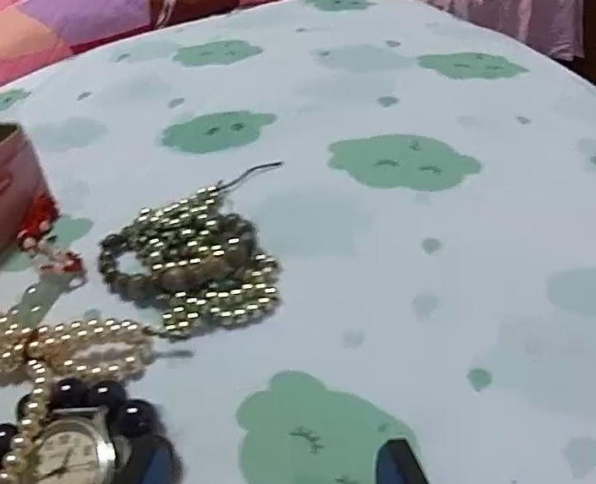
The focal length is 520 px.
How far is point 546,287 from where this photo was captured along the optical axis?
0.561ft

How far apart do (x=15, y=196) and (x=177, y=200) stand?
0.282ft

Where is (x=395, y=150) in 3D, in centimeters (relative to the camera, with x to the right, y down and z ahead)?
(4.7, -4.5, 24.7)

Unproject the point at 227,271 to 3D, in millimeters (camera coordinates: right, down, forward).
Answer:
(-26, 11, 190)

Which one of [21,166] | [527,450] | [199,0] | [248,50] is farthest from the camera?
[199,0]

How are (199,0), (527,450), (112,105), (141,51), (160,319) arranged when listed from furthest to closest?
(199,0), (141,51), (112,105), (160,319), (527,450)

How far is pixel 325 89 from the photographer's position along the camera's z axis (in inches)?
11.99

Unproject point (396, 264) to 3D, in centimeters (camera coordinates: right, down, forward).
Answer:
(3.7, 0.8, 19.1)

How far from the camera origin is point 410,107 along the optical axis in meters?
0.28

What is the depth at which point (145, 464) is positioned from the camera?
0.326 ft

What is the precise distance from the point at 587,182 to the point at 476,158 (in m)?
0.06

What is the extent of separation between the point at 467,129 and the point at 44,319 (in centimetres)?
22.0

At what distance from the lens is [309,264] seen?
0.20 meters

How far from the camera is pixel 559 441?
0.416 ft

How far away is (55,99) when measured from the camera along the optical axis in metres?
0.36

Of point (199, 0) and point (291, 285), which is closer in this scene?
point (291, 285)

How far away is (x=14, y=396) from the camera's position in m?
0.16

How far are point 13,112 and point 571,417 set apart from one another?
1.332 ft

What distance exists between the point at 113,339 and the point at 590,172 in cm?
22.0

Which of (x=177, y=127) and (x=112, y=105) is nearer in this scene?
(x=177, y=127)

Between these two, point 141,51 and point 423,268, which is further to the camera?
point 141,51

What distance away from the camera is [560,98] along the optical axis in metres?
0.27

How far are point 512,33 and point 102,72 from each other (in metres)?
1.16
